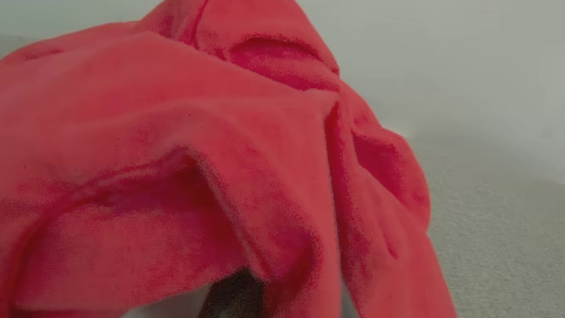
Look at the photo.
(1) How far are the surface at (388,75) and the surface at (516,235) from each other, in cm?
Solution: 28.8 centimeters.
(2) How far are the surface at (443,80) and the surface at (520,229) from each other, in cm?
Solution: 28.9 centimeters.
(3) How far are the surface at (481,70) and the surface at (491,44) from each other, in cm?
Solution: 3.7 centimeters.
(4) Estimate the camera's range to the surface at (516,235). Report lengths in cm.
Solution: 27.2 centimeters.
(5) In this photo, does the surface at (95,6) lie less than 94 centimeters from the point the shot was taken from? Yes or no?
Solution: Yes.
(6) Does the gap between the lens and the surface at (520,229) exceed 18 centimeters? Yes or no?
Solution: Yes.
